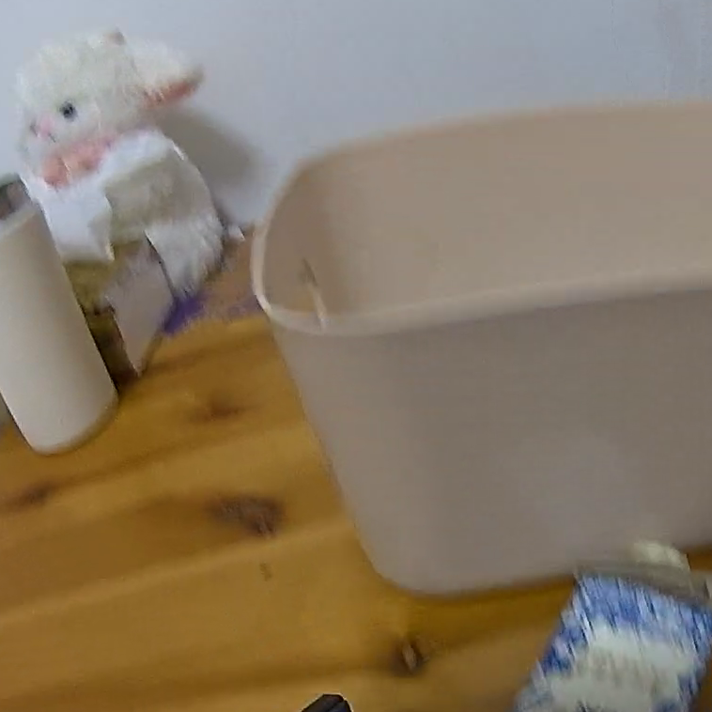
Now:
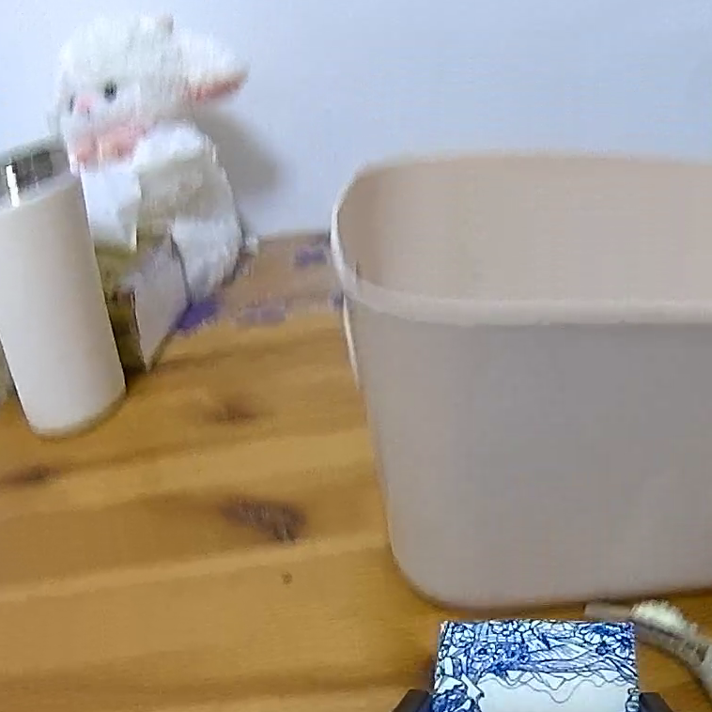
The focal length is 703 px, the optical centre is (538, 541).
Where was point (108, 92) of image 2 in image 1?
[67, 112]
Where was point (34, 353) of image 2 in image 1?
[21, 380]
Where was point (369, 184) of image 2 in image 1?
[305, 183]
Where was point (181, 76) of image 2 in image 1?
[137, 85]
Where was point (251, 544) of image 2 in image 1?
[235, 542]
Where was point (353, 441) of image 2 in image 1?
hidden
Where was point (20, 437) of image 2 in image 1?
[22, 457]
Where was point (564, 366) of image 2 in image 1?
[470, 358]
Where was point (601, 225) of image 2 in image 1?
[559, 181]
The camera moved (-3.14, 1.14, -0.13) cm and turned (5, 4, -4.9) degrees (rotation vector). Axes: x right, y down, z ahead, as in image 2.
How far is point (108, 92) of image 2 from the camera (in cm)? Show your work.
Match in image 1: (67, 112)
Lens distortion: too large to triangulate
Depth ≈ 34.6 cm
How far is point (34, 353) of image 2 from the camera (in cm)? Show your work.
Match in image 1: (21, 380)
Lens distortion: too large to triangulate
Depth ≈ 28.9 cm
